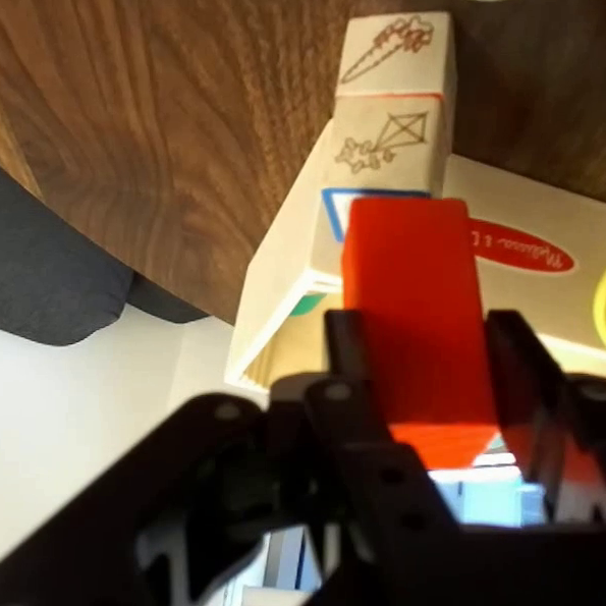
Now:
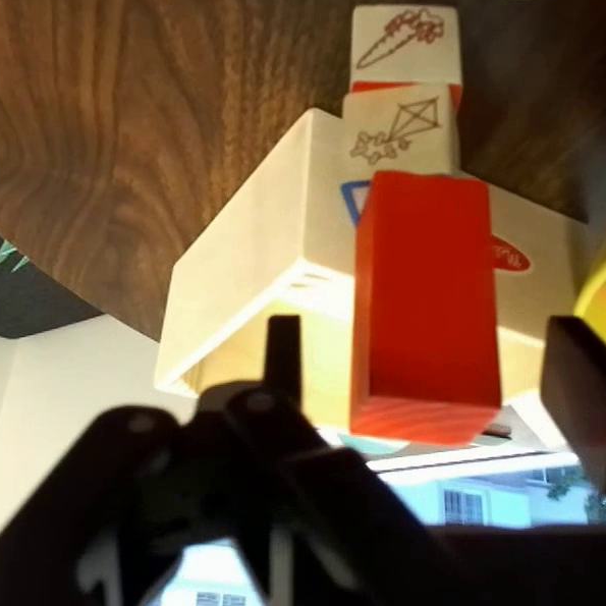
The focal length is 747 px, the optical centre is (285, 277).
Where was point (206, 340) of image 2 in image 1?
[252, 340]
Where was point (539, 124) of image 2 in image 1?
[570, 119]
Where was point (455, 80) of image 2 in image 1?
[439, 89]
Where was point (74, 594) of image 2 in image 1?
on the gripper
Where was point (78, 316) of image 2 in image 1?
hidden
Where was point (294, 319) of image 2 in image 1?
moved
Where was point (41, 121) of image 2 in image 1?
[102, 142]
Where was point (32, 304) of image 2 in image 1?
hidden
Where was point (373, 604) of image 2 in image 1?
on the gripper
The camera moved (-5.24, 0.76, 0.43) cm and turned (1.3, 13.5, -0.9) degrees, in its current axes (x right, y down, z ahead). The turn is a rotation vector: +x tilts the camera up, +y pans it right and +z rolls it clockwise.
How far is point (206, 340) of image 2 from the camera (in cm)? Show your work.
Same point in image 1: (252, 340)
Lens distortion: small
Without the rotation = (252, 340) rotated by (-1.3, -13.5, 0.9) degrees = (69, 358)
Parallax in x = 69 - 206 = -137 px
Pixels from centre = 69 - 285 = -216 px
Depth = (focal length * move right - pixels from centre * move ahead) / parallax = (747 * (-5.24) - (-216) * 0.43) / (-137) = (-3914.28 - (-92.88)) / (-137) = -3821.4 / (-137) = 27.9 cm
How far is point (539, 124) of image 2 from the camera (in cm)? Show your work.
Same point in image 1: (570, 119)
Lens distortion: small
Without the rotation = (570, 119) rotated by (-1.3, -13.5, 0.9) degrees = (383, 148)
Parallax in x = 383 - 539 = -156 px
Pixels from centre = 383 - 285 = 98 px
Depth = (focal length * move right - pixels from centre * move ahead) / parallax = (747 * (-5.24) - 98 * 0.43) / (-156) = (-3914.28 - 42.14) / (-156) = -3956.42 / (-156) = 25.4 cm
